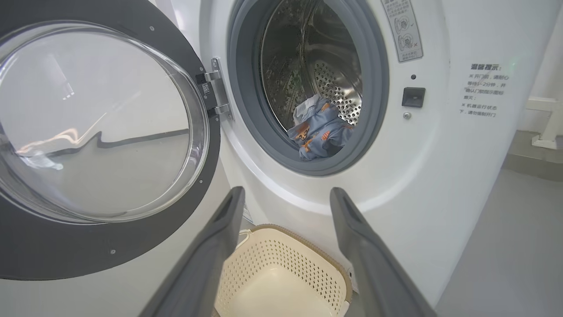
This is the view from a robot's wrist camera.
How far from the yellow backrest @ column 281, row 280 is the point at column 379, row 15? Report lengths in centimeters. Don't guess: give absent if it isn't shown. absent
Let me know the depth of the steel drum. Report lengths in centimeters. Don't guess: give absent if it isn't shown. 67.4
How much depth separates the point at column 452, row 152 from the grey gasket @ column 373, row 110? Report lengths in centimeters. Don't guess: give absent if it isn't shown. 5.6
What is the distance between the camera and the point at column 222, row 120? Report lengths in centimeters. 55.3
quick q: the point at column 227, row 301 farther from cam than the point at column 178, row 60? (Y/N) Y.
